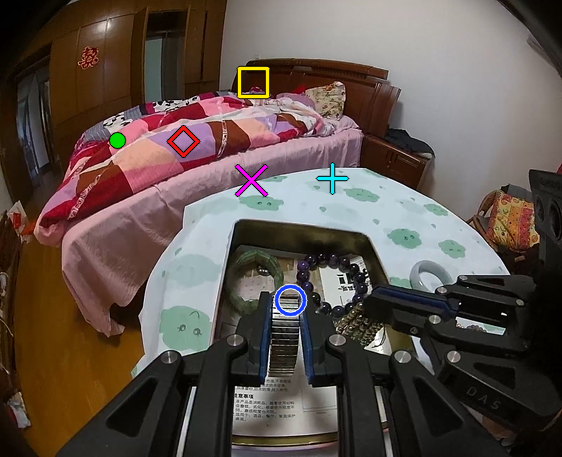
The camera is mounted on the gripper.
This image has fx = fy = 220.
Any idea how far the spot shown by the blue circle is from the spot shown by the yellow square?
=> 2.706m.
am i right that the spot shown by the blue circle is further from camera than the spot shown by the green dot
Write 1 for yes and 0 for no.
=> 0
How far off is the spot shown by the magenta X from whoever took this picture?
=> 0.884m.
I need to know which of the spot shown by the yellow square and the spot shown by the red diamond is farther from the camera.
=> The spot shown by the yellow square.
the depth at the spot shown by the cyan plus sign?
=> 0.409m.
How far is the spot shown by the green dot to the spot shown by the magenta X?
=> 0.661m.
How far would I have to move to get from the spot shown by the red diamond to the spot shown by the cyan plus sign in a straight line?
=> 0.602m.
